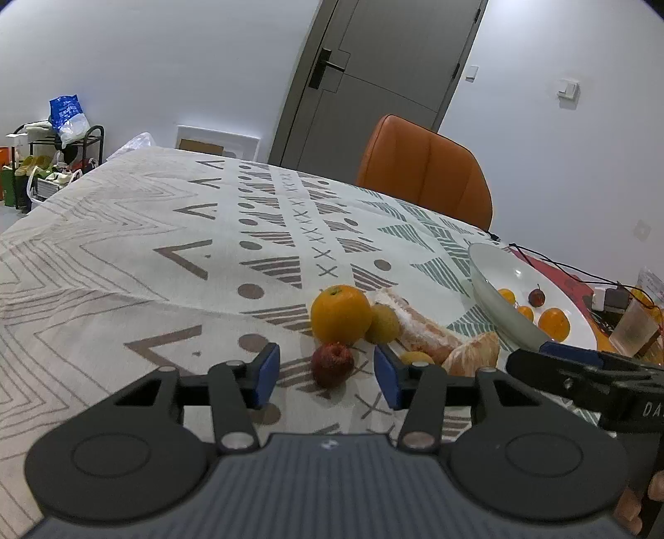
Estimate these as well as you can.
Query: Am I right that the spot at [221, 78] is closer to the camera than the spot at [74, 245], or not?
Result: No
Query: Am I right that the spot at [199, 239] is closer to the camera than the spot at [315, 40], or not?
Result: Yes
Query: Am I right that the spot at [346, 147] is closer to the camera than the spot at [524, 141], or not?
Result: No
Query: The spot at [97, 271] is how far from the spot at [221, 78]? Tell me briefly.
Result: Around 1.544m.
